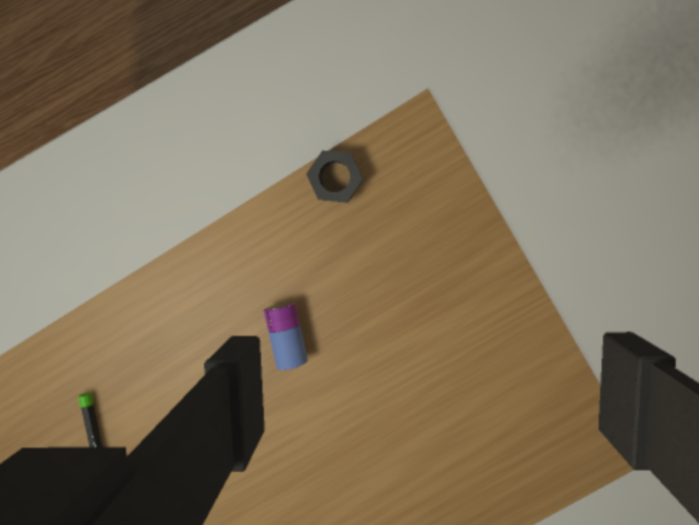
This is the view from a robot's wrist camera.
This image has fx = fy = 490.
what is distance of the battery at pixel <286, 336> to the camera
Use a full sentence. The distance from the camera to the battery at pixel <286, 336> comes out to 396 millimeters.
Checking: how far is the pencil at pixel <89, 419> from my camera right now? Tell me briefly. The depth of the pencil at pixel <89, 419> is 432 millimeters.
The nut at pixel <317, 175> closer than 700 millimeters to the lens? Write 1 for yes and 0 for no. 1
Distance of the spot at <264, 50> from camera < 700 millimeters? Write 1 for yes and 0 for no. 1
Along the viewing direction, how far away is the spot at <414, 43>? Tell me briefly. The depth at the spot at <414, 43> is 389 millimeters.
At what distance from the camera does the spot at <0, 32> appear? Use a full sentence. Measured from the camera, the spot at <0, 32> is 1267 millimeters away.
